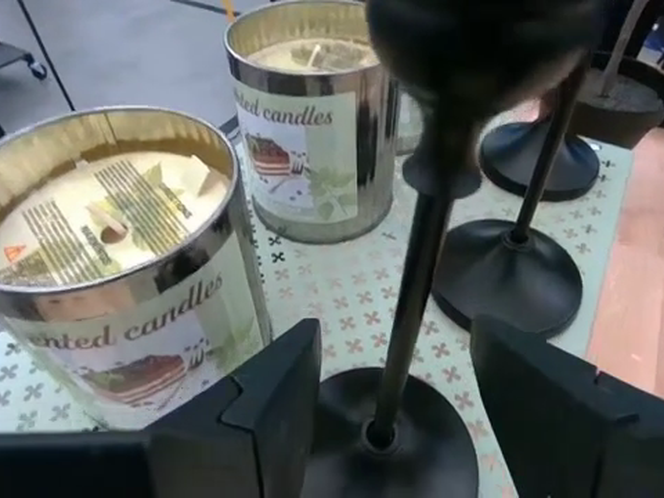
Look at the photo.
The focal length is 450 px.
What's the camera depth reading for the end holder @ <410, 277>?
=> 8.5 cm
please estimate depth for the surface at <643, 444>
=> 5.0 cm
Now determine: the surface at <169, 224> or the surface at <54, 429>, which is farther from the camera?
=> The surface at <54, 429>
how far behind the surface at <107, 407>, depth-wise, is the surface at <588, 316>?
=> 5.1 cm
What is the Euclidean distance between the end holder @ <410, 277> and the surface at <643, 444>?
=> 4.4 cm
Which is farther from the spot the photo was taken from, the surface at <303, 352> or the surface at <201, 42>?
=> The surface at <201, 42>
Next, the distance between the surface at <54, 429> and the surface at <588, 316>.
=> 22.5 cm
